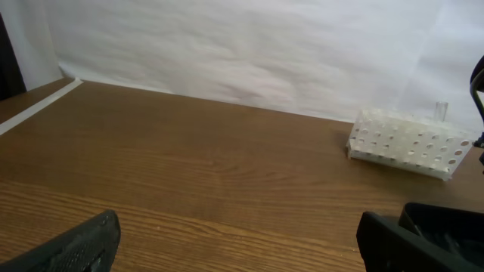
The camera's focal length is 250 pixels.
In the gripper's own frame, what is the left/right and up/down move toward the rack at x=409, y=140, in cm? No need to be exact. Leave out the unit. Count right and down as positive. +29, +12
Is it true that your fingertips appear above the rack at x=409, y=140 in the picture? no
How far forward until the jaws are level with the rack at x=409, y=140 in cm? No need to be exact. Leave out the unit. 32
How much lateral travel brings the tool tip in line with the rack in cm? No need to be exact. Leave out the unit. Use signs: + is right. +29
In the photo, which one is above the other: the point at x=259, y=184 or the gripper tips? the point at x=259, y=184
